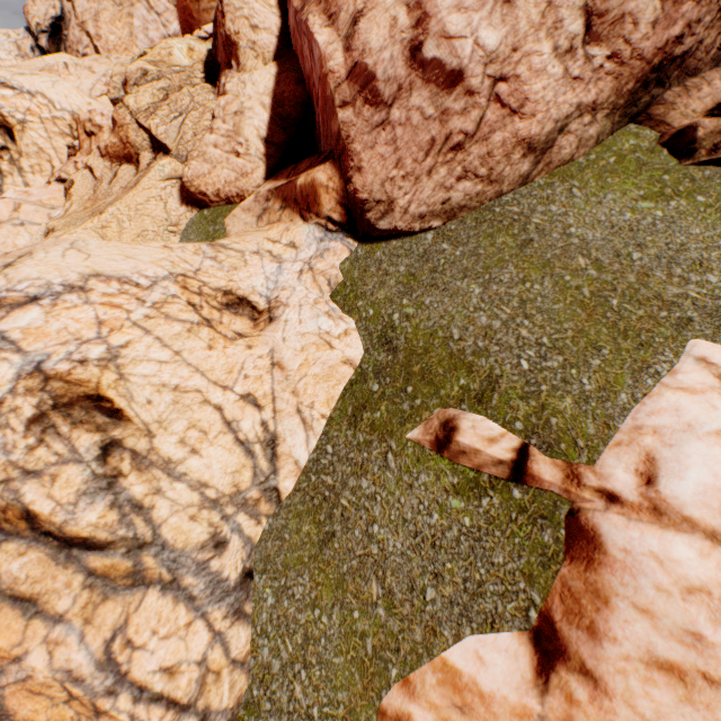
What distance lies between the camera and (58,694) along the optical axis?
2.67 meters

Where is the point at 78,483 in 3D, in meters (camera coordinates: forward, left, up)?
(2.82, 2.21, -0.96)

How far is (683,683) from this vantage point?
2.13 m

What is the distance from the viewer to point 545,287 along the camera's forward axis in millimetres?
3619

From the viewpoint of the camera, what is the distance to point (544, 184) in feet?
13.8

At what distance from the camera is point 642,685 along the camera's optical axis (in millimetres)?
2207

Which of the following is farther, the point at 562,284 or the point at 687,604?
the point at 562,284

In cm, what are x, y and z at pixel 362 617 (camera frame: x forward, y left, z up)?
(309, -1, -221)

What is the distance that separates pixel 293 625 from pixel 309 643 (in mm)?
200

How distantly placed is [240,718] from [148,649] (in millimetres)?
1020

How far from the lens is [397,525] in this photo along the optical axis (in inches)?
128

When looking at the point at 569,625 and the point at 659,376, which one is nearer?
the point at 569,625

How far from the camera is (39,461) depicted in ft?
9.01

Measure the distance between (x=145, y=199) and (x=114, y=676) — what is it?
657 cm

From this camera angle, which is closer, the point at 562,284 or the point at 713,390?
the point at 713,390

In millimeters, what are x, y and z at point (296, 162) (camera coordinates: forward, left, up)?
(6180, 1091, 3389)

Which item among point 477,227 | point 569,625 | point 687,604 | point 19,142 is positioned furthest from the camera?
point 19,142

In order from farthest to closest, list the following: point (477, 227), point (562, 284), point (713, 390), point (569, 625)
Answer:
1. point (477, 227)
2. point (562, 284)
3. point (713, 390)
4. point (569, 625)

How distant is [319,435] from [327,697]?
2.19 m

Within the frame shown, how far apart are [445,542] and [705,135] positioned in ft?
16.2

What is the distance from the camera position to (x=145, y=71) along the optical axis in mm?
7332

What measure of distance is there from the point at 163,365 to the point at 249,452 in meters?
1.19

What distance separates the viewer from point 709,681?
6.86 feet
